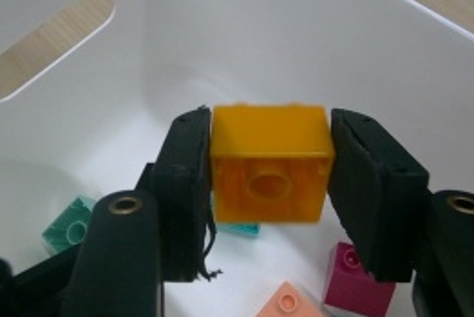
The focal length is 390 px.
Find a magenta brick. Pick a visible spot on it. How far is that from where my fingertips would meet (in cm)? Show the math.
Where the fingertips would meet: pixel (267, 136), depth ≈ 11.2 cm
Magenta brick: pixel (355, 281), depth ≈ 20.2 cm
Ahead = object depth − fingertip depth = 20.2 − 11.2 = 9.0 cm
Right of the fingertips ≈ 5.3 cm
Down from the fingertips ≈ 8.0 cm
Straight-line distance = √(ahead² + right² + down²) = √(9.0² + 5.3² + 8.0²) = 13.2 cm
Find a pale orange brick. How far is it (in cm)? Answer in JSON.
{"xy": [288, 310], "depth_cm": 20.5}
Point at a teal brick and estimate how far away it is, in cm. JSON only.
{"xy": [69, 227], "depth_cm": 22.8}
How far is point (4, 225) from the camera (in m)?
0.214
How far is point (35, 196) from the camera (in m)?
0.246
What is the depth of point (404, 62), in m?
0.156
